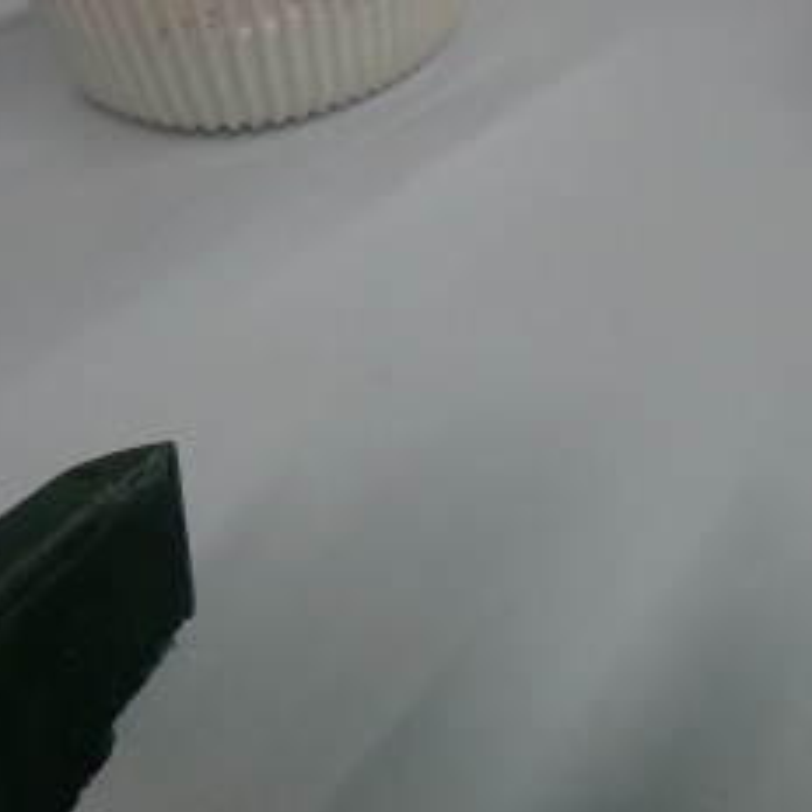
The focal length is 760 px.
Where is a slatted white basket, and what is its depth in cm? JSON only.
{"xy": [204, 64], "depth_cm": 22.3}
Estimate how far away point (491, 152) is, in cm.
24.2
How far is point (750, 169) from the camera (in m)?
0.24
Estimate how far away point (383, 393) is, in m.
0.18
